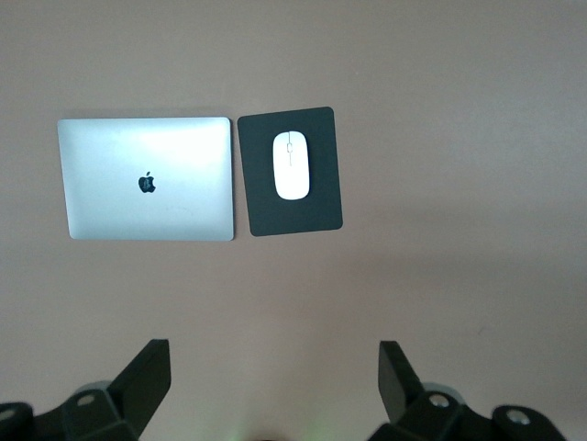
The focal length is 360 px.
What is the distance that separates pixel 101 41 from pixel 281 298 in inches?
21.21

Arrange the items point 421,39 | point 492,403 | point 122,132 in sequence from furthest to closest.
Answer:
1. point 492,403
2. point 122,132
3. point 421,39

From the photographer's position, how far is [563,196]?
59.9 cm

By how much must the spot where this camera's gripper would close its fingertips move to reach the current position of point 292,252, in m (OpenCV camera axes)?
(0.003, -0.013, 0.475)

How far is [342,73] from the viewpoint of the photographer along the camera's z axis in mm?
584

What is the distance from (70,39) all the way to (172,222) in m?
0.351

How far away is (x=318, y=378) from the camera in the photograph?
679 millimetres

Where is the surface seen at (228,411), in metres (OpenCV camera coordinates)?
(-0.134, 0.369, 0.700)

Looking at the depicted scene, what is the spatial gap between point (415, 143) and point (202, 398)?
62.4 centimetres

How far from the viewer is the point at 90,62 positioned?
0.600 m

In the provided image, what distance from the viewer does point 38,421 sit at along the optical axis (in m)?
0.102

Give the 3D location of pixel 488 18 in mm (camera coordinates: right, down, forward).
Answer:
(305, -327, 560)

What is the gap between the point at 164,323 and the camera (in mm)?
675

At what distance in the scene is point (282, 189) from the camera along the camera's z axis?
60.9 centimetres

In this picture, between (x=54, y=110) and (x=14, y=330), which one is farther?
(x=14, y=330)

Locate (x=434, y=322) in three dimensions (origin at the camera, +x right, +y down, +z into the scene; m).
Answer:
(0.253, 0.179, 0.649)

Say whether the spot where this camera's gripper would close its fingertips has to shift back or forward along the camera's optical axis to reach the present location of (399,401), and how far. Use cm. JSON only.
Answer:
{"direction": "back", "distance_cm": 4.4}

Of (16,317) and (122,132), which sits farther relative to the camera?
(16,317)

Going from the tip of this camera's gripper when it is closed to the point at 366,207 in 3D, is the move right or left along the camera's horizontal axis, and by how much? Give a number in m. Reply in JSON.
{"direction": "right", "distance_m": 0.132}

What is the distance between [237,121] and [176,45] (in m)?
0.159

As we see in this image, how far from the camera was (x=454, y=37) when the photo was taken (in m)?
0.567

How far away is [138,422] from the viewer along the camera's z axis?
127mm

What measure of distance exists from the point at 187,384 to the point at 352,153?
54.0cm

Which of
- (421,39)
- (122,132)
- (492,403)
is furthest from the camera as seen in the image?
(492,403)

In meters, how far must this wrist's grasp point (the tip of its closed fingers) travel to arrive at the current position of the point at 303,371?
0.559

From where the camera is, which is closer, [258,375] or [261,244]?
[261,244]
